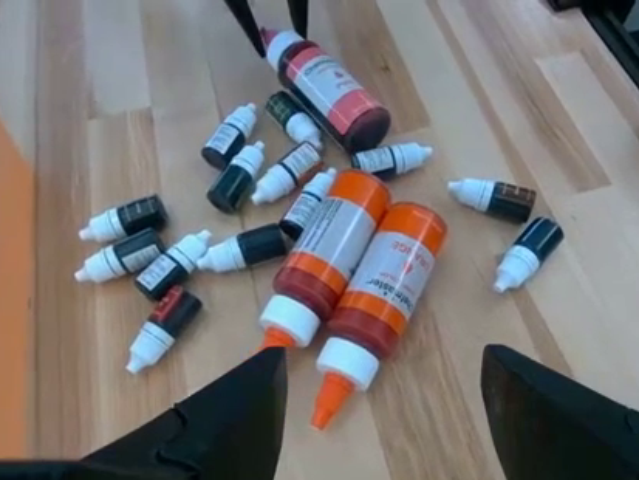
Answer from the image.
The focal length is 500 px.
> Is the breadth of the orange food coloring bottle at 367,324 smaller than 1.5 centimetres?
No.
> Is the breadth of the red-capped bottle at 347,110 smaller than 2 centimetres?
No.
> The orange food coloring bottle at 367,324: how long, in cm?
11.9 centimetres.
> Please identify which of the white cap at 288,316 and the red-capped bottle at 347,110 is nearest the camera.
The white cap.
